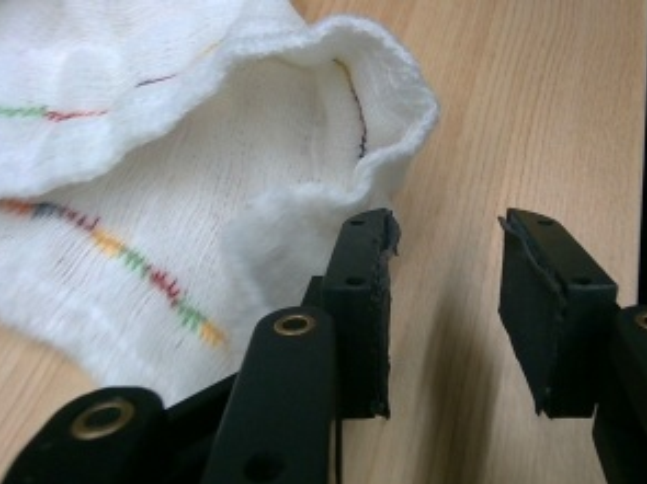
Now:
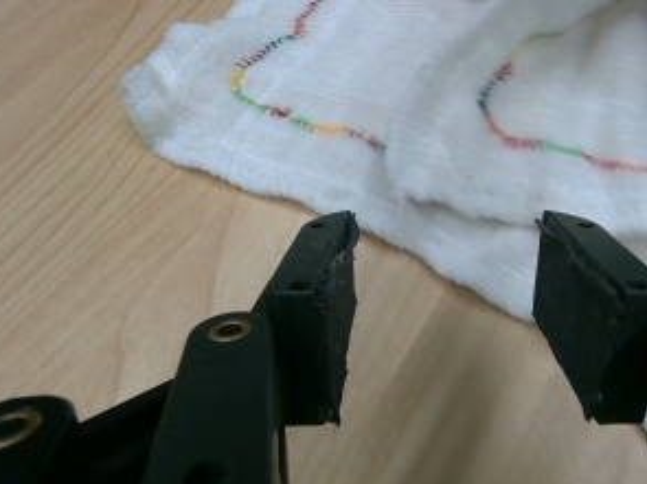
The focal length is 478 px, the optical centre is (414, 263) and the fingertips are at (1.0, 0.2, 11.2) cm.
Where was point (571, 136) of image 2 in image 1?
[23, 95]
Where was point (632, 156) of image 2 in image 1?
[86, 103]
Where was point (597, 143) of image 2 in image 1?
[60, 97]
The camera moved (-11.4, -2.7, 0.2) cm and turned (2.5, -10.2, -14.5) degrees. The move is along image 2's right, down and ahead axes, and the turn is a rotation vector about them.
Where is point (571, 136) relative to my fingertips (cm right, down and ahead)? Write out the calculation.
Same point in image 1: (23, 95)
Lens distortion: small
With the camera's turn undone = (23, 95) rotated by (-2.5, 10.2, 14.5) degrees = (195, 63)
Parallax in x = 195 − 571 = -376 px
Pixels from centre = 195 − 414 = -219 px
Depth = (focal length × move right − pixels from centre × move ahead) ÷ parallax = (478 × (-11.4) − (-219) × 0.2) ÷ (-376) = (-5449.2 − (-43.8)) ÷ (-376) = -5405.4 ÷ (-376) = 14.4 cm
Right of the camera = (x − centre x) × depth ÷ focal length = (571 − 414) × 14.4 ÷ 478 = 4.7 cm
Down from the camera = (y − centre y) × depth ÷ focal length = (136 − 263) × 14.4 ÷ 478 = -3.8 cm
From the fingertips = (right, down, depth) − fingertips = (4.7, -3.8, 14.4) − (1.0, 0.2, 11.2) = (3.7, -4.0, 3.2) cm
Is that point where the fingertips would close? no
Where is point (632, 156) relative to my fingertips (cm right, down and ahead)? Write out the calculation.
Same point in image 1: (86, 103)
Lens distortion: small
With the camera's turn undone = (86, 103) rotated by (-2.5, 10.2, 14.5) degrees = (243, 80)
Parallax in x = 243 − 632 = -389 px
Pixels from centre = 243 − 414 = -171 px
Depth = (focal length × move right − pixels from centre × move ahead) ÷ parallax = (478 × (-11.4) − (-171) × 0.2) ÷ (-389) = (-5449.2 − (-34.2)) ÷ (-389) = -5415 ÷ (-389) = 13.9 cm
Right of the camera = (x − centre x) × depth ÷ focal length = (632 − 414) × 13.9 ÷ 478 = 6.3 cm
Down from the camera = (y − centre y) × depth ÷ focal length = (156 − 263) × 13.9 ÷ 478 = -3.1 cm
From the fingertips = (right, down, depth) − fingertips = (6.3, -3.1, 13.9) − (1.0, 0.2, 11.2) = (5.3, -3.3, 2.7) cm
Is that point where the fingertips would close? no
